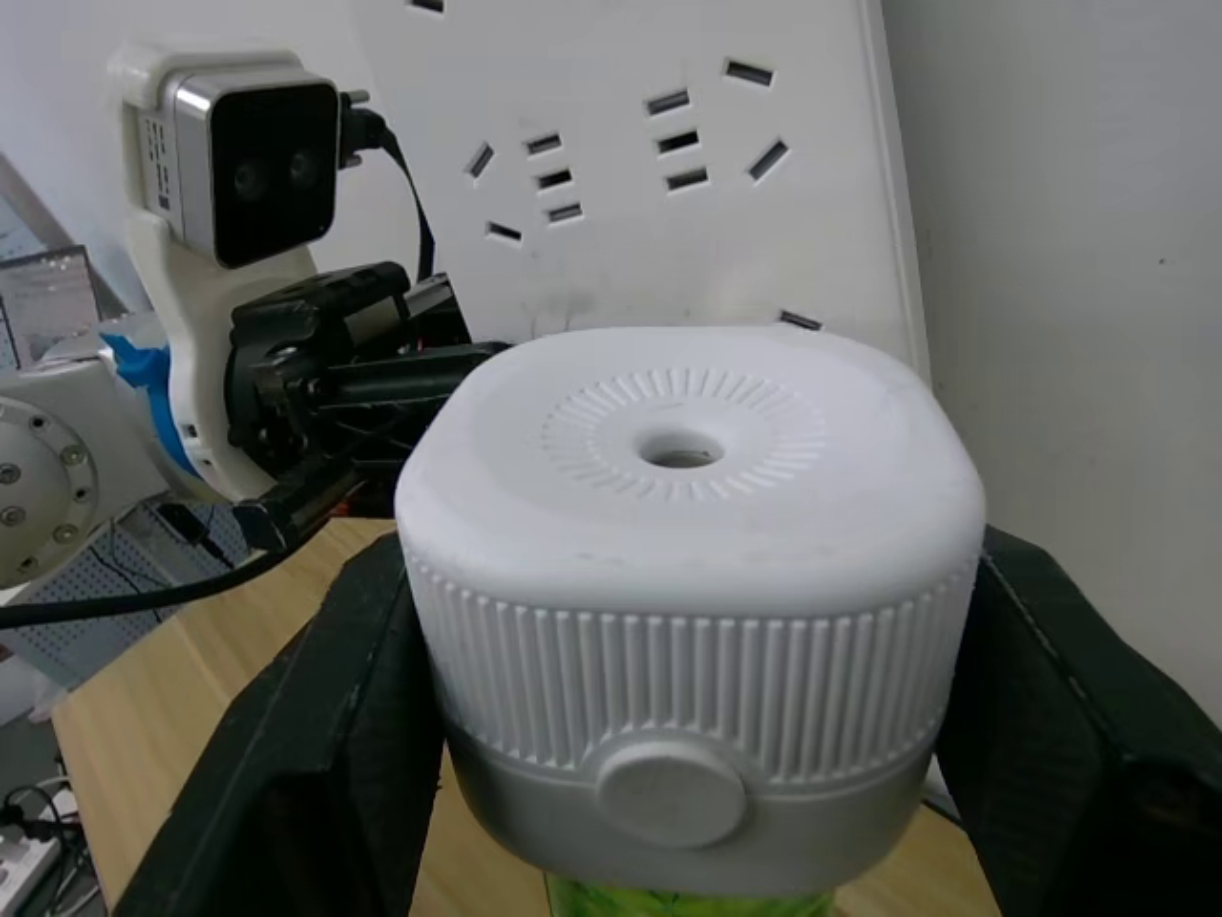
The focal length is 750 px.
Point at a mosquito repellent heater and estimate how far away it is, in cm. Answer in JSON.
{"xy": [686, 554], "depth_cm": 6.0}
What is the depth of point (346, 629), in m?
0.070
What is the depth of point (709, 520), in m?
0.064
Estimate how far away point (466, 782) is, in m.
0.076
